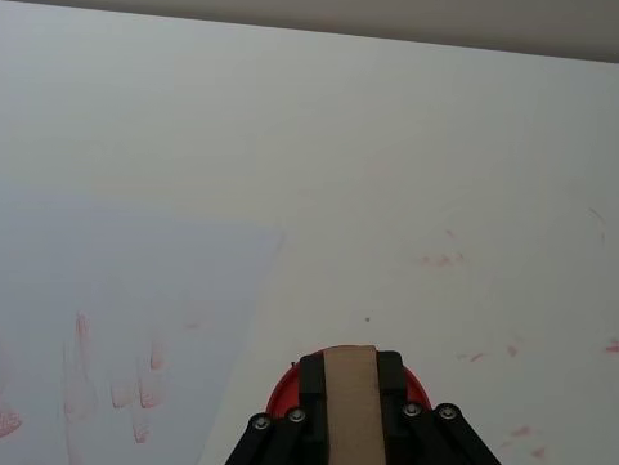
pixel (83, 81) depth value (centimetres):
34.2
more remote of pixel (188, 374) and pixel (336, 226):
pixel (336, 226)
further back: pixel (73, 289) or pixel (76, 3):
pixel (76, 3)
